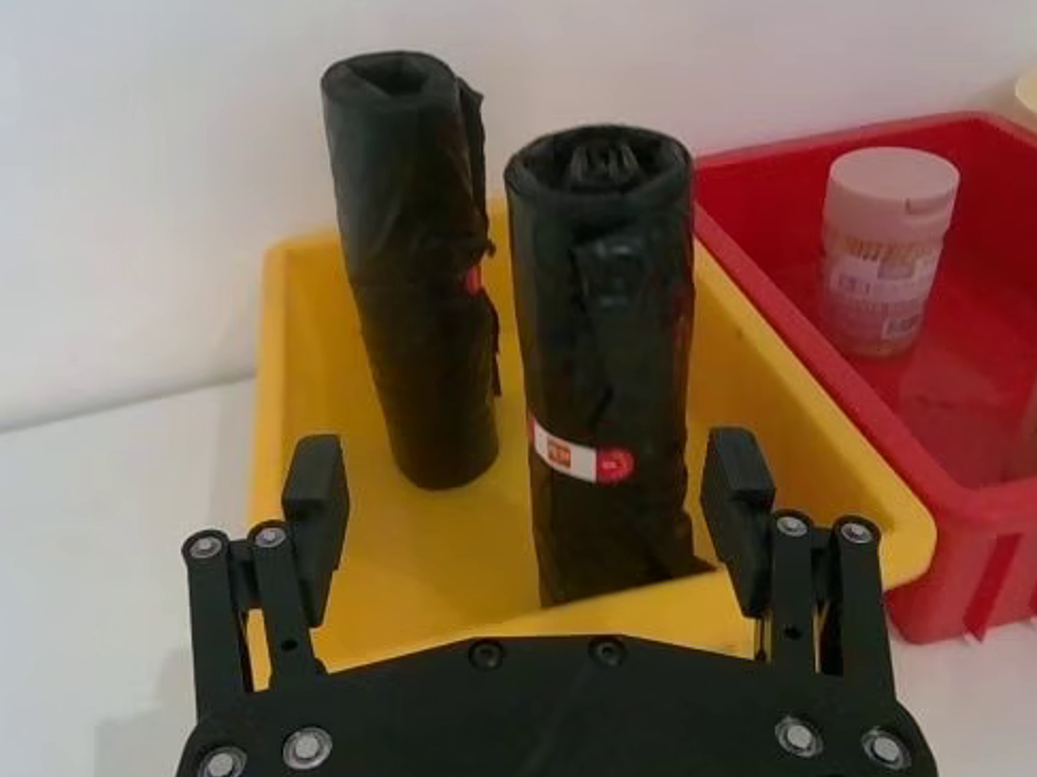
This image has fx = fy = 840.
<question>Looking at the picture, what's the actual width of the pink-lidded jar at pixel [891, 248] in centimeters?</question>
<answer>The real width of the pink-lidded jar at pixel [891, 248] is roughly 4.7 cm.</answer>
<question>Need the pink-lidded jar at pixel [891, 248]'s length. In centimeters, please.</question>
<answer>From one end to the other, the pink-lidded jar at pixel [891, 248] is roughly 8.9 cm.</answer>
<question>Estimate depth: the pink-lidded jar at pixel [891, 248]. In centimeters, please.</question>
<answer>The scene depth at the pink-lidded jar at pixel [891, 248] is 34.0 cm.</answer>
<question>Which of these two is further from the camera: the stickered roll at pixel [599, 365], the yellow bin at pixel [294, 331]?</question>
<answer>Measured from the camera, the farther of the stickered roll at pixel [599, 365] and the yellow bin at pixel [294, 331] is the yellow bin.</answer>
